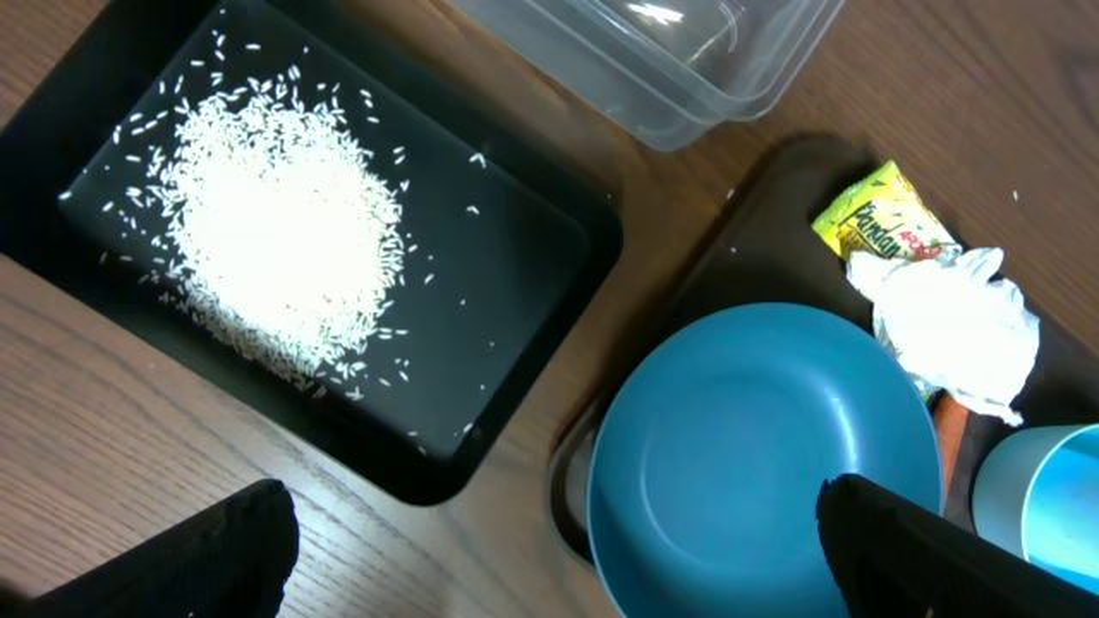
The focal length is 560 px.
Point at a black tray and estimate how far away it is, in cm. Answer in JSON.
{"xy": [521, 258], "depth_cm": 32.5}
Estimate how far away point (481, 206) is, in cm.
32.2
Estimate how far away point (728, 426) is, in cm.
33.6
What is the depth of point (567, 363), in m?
0.328
